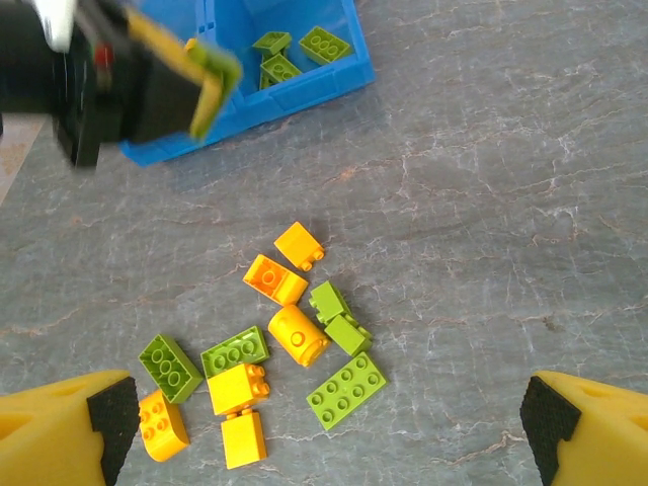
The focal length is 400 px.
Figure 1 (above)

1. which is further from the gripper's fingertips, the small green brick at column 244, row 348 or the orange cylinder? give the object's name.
The small green brick.
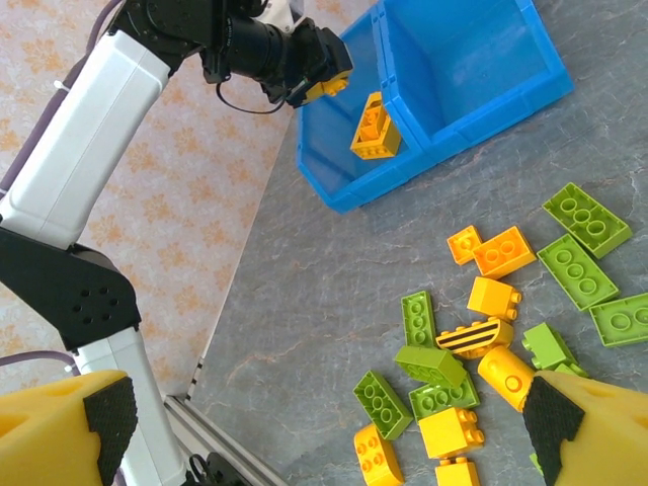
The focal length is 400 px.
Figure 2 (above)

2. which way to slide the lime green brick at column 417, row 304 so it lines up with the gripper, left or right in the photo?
Left.
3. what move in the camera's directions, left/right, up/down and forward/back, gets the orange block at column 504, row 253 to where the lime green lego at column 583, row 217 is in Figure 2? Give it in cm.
Right by 5.7 cm, up by 3.3 cm, back by 2.8 cm.
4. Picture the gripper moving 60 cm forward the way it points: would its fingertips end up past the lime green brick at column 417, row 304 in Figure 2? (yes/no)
Yes.
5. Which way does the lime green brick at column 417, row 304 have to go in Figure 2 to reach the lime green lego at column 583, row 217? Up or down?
Up.
